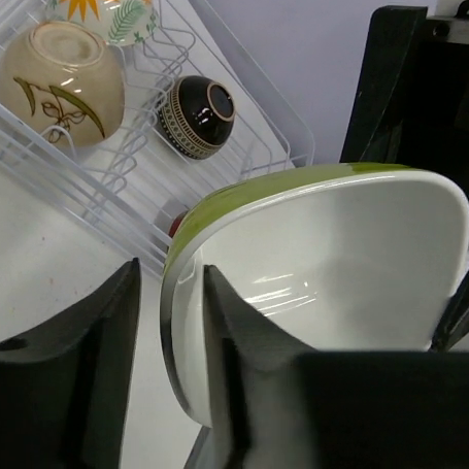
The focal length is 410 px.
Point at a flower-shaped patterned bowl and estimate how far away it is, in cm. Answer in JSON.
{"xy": [109, 4], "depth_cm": 38.8}
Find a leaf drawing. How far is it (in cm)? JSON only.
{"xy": [128, 14], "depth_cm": 40.0}
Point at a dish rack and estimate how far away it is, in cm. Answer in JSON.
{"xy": [125, 186], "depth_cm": 47.6}
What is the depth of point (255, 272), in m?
0.177
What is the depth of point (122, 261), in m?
0.447
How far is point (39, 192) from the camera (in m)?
0.398
